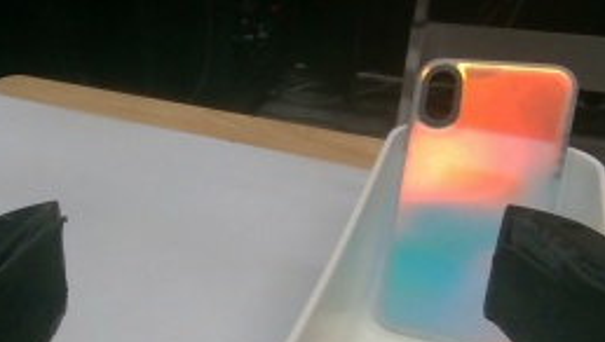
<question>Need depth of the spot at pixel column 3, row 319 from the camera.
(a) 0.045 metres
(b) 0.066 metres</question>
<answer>(b)</answer>
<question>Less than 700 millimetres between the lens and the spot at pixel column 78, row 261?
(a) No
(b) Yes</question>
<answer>(b)</answer>
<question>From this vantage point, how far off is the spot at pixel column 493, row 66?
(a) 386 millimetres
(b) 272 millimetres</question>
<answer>(b)</answer>
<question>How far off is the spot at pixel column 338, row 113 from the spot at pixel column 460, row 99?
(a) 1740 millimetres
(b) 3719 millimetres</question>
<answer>(a)</answer>
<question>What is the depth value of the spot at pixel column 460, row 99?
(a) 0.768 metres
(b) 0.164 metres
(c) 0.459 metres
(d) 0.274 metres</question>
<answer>(d)</answer>
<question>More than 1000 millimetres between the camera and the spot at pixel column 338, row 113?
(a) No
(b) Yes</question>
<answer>(b)</answer>
